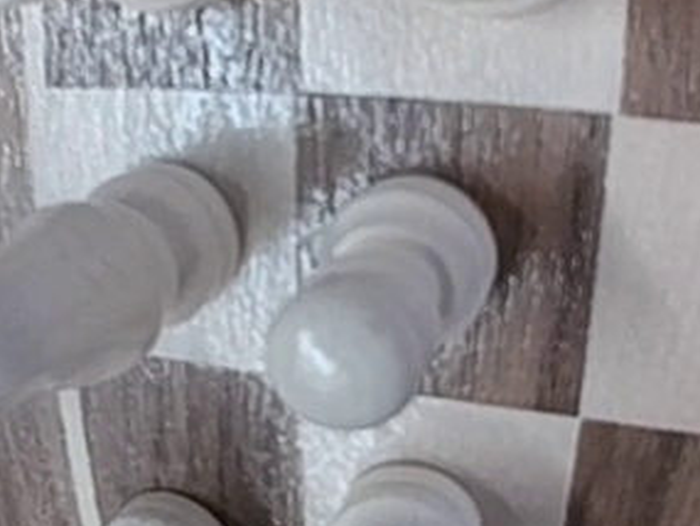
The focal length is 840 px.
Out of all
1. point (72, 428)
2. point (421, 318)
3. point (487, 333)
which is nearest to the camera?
point (421, 318)

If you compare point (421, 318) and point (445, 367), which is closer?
point (421, 318)

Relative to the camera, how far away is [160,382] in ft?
0.311

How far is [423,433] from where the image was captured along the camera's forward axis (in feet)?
0.283

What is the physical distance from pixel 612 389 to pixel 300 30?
0.046 metres

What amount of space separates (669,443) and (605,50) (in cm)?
3.9

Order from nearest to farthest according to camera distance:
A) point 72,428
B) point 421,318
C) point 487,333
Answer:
point 421,318 → point 487,333 → point 72,428

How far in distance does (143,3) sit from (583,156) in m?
0.042

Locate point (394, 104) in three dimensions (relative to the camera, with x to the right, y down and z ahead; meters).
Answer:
(0.004, -0.015, 0.076)

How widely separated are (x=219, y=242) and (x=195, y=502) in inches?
1.43

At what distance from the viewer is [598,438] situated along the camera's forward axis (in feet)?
0.264

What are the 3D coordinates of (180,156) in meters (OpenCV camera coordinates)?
(-0.017, -0.011, 0.085)

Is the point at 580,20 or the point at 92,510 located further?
the point at 92,510

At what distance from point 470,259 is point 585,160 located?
14 mm

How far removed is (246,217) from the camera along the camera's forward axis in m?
0.085

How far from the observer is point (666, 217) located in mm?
72

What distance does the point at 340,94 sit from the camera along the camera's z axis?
78 millimetres

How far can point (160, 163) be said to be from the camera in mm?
85

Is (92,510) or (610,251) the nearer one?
(610,251)

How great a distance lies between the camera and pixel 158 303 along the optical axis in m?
0.071

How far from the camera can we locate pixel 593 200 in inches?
2.89

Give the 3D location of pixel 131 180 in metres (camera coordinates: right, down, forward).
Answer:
(-0.022, -0.008, 0.081)
